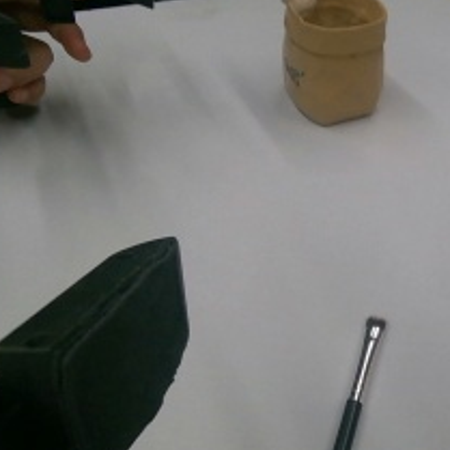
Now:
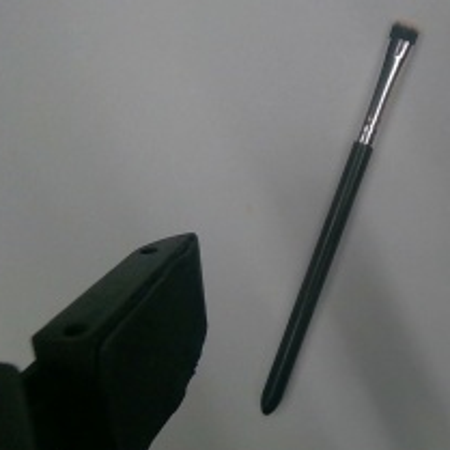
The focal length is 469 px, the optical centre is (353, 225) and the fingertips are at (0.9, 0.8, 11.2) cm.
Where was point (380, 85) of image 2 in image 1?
[362, 358]
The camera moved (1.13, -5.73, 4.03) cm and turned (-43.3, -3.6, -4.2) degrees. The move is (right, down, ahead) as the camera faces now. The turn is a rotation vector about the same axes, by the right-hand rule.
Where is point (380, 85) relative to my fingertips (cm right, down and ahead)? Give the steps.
Match in image 1: (362, 358)
Lens distortion: small
With the camera's turn undone = (362, 358) rotated by (43.3, 3.6, 4.2) degrees = (399, -17)
Disparity in y = -17 - 85 = -102 px
Pixels from centre = -17 - 225 = -242 px
Depth = (focal length * move down - pixels from centre * move ahead) / disparity = (469 * (-5.73) - (-242) * 4.03) / (-102) = (-2687.37 - (-975.26)) / (-102) = -1712.11 / (-102) = 16.8 cm
Right of the camera = (x - centre x) * depth / focal length = (380 - 353) * 16.8 / 469 = 1.0 cm
Down from the camera = (y - centre y) * depth / focal length = (85 - 225) * 16.8 / 469 = -5.0 cm
Offset = (right, down, depth) - fingertips = (1.0, -5.0, 16.8) - (0.9, 0.8, 11.2) = (0.1, -5.8, 5.6) cm
Is that point where the fingertips would close? no
